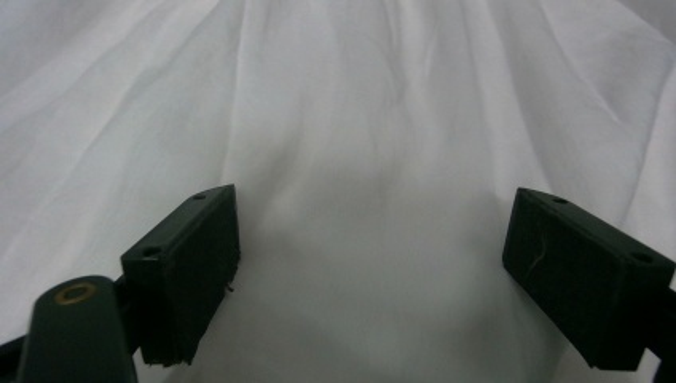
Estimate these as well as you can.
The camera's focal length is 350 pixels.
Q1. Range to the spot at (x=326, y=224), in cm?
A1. In camera coordinates, the spot at (x=326, y=224) has a depth of 13.6 cm.

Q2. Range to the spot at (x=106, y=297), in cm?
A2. In camera coordinates, the spot at (x=106, y=297) has a depth of 5.7 cm.

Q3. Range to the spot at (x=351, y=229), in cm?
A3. In camera coordinates, the spot at (x=351, y=229) has a depth of 13.5 cm.

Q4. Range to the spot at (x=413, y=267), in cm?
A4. In camera coordinates, the spot at (x=413, y=267) has a depth of 13.0 cm.

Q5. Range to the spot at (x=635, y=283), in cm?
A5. In camera coordinates, the spot at (x=635, y=283) has a depth of 6.3 cm.

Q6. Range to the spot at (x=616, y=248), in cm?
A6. In camera coordinates, the spot at (x=616, y=248) has a depth of 6.6 cm.

